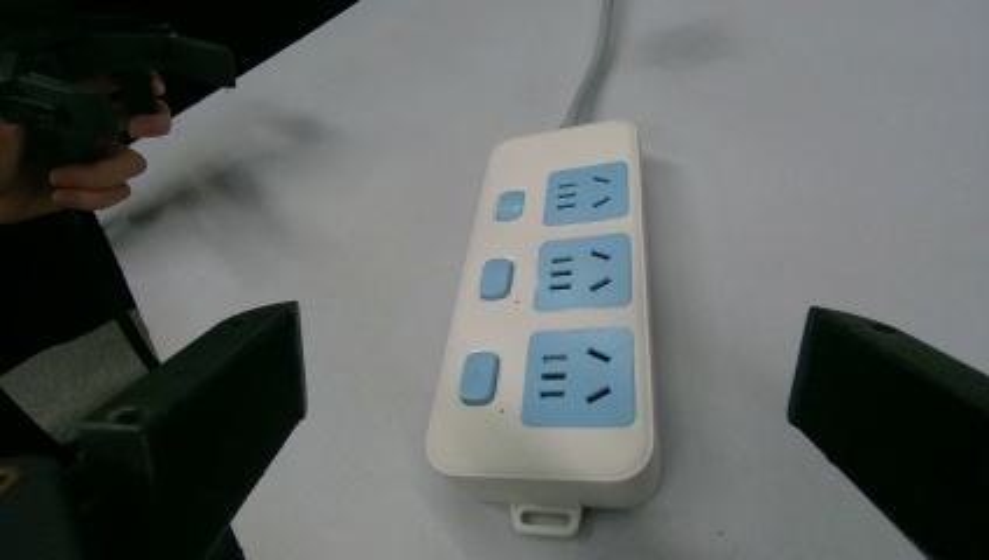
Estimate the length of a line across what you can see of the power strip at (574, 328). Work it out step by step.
Real size ≈ 7.0 cm
Opposite edges: (449, 335), (649, 324)
Size in pixels = sqrt((649 - 449)^2 + (335 - 324)^2) = 200 px
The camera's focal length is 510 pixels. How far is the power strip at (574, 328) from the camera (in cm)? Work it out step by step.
Depth = focal length * real size / size in pixels = 510 * 7.0 / 200 = 17.9 cm
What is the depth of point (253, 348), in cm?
6.8
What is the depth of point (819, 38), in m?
0.269
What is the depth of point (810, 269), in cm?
18.8
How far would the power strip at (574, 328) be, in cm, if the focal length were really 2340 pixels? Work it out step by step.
Depth = focal length * real size / size in pixels = 2340 * 7.0 / 200 = 81.9 cm
